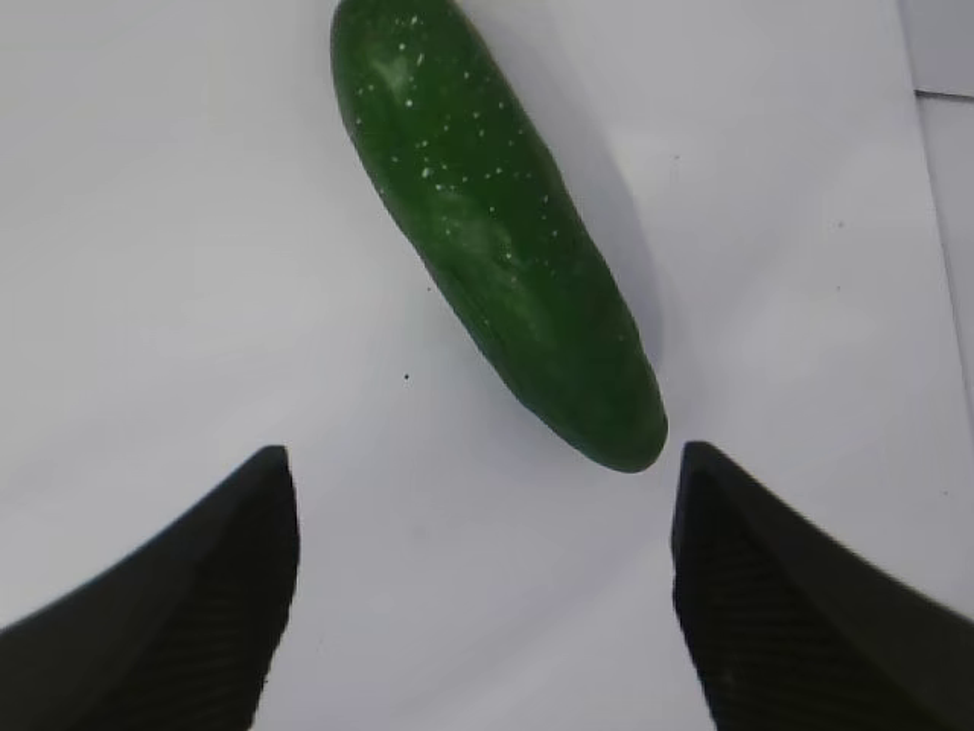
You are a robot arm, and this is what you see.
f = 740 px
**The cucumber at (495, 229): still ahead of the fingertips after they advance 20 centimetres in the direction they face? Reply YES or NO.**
NO

